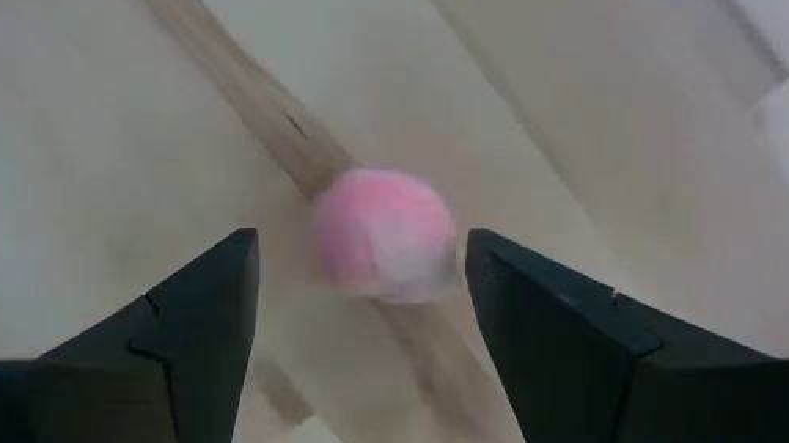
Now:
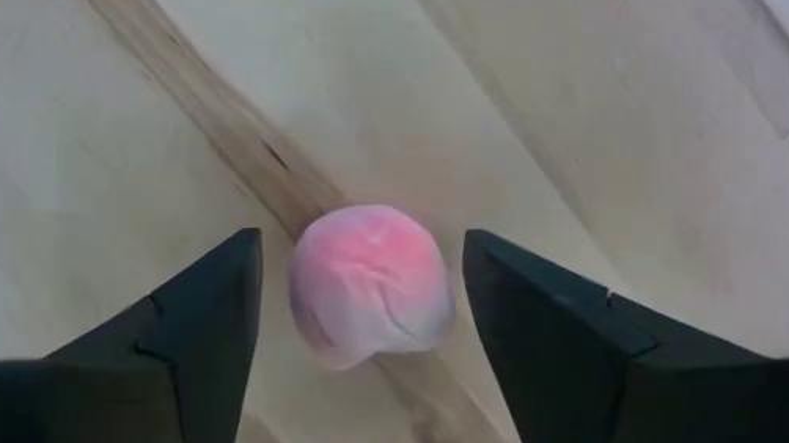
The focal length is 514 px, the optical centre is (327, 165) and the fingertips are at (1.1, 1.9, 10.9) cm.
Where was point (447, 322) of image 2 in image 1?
[445, 270]
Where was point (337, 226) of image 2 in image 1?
[351, 193]
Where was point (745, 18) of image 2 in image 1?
[712, 5]
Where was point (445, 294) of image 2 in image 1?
[449, 253]
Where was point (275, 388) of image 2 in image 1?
[290, 330]
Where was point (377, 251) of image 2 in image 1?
[387, 216]
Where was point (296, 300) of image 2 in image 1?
[312, 253]
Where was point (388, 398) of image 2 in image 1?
[391, 341]
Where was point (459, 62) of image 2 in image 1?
[462, 49]
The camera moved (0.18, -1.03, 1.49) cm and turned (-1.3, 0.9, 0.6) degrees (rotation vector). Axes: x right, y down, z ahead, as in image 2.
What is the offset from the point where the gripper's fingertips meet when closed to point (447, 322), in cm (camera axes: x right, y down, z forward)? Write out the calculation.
Match in image 1: (445, 270)
Lens distortion: small
Corrected for the turn = (445, 270) rotated by (1.3, -0.9, -0.6) degrees = (437, 256)
Shift in y = 256 - 322 = -66 px
Pixels from centre = 256 - 165 = 91 px
Depth = (focal length · move down - pixels from centre · move ahead) / shift = (514 · (-1.03) - 91 · 1.49) / (-66) = (-529.42 - 135.59) / (-66) = -665.01 / (-66) = 10.1 cm
Right of the camera = (x - centre x) · depth / focal length = (447 - 327) · 10.1 / 514 = 2.4 cm
Down from the camera = (y - centre y) · depth / focal length = (322 - 165) · 10.1 / 514 = 3.1 cm
Offset = (right, down, depth) - fingertips = (2.4, 3.1, 10.1) - (1.1, 1.9, 10.9) = (1.3, 1.2, -0.8) cm
Between the fingers? yes
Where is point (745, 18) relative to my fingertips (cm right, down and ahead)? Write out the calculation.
Match in image 1: (712, 5)
Lens distortion: small
Corrected for the turn = (712, 5) rotated by (1.3, -0.9, -0.6) degrees = (701, -10)
Shift in x = 701 - 745 = -44 px
Pixels from centre = 701 - 327 = 374 px
Depth = (focal length · move right - pixels from centre · move ahead) / shift = (514 · 0.18 - 374 · 1.49) / (-44) = (92.52 - 557.26) / (-44) = -464.74 / (-44) = 10.6 cm
Right of the camera ≈ 8.8 cm
Down from the camera ≈ -3.1 cm
Offset = (right, down, depth) - fingertips = (8.8, -3.1, 10.6) - (1.1, 1.9, 10.9) = (7.7, -5.0, -0.3) cm
Between the fingers? no
